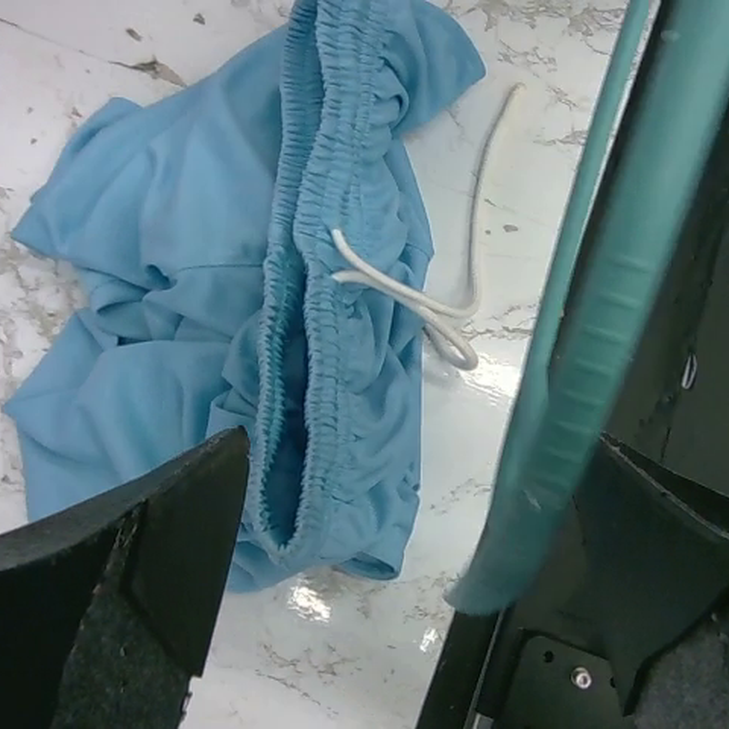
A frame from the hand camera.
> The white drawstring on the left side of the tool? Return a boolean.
false
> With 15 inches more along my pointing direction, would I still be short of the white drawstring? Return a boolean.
false
